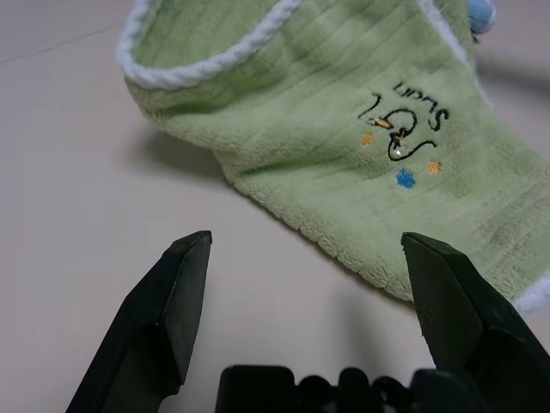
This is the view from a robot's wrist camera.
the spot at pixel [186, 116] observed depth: 194 mm
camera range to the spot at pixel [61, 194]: 207 mm
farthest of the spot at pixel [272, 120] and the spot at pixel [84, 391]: The spot at pixel [272, 120]
